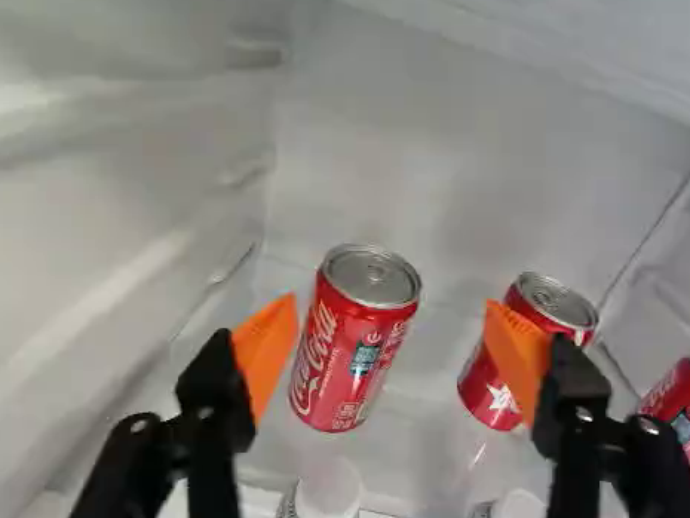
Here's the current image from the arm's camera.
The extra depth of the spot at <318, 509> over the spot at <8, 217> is 107 mm.
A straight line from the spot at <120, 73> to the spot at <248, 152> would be 135 mm long.
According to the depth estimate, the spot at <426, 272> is 359 mm from the camera.
